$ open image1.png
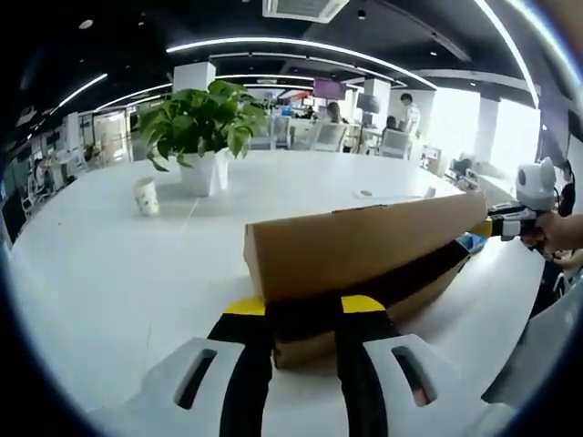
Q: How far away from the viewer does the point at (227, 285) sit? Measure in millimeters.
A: 250mm
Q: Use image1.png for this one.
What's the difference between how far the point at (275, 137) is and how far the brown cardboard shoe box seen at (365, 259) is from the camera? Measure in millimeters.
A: 2613mm
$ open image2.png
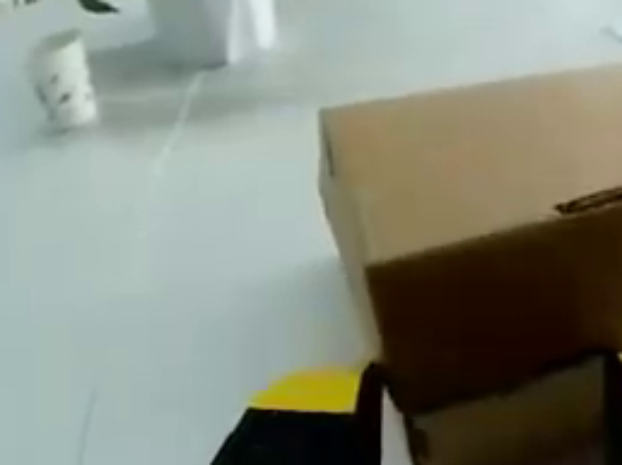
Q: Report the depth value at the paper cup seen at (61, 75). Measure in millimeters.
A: 429mm
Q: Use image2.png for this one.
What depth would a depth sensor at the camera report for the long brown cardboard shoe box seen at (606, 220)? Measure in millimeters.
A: 87mm
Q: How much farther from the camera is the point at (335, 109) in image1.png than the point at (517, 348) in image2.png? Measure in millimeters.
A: 2096mm
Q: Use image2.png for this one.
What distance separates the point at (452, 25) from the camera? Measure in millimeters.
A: 516mm
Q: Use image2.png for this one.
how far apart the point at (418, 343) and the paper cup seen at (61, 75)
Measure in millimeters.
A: 450mm
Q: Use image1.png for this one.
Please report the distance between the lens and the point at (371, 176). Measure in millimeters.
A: 749mm
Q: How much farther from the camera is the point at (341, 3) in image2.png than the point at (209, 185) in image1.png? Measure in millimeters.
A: 142mm
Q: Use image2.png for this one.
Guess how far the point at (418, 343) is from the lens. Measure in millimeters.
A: 101mm
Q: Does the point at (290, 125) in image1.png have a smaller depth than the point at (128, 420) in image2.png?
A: No
